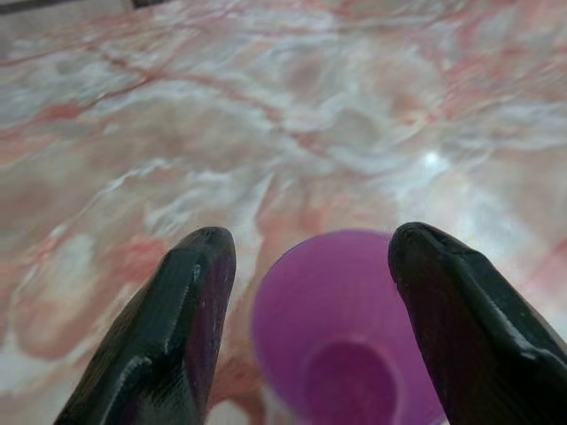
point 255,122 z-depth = 333 mm
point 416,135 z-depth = 300 mm
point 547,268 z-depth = 207 mm
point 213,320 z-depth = 75 mm
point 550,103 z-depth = 312 mm
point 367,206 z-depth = 250 mm
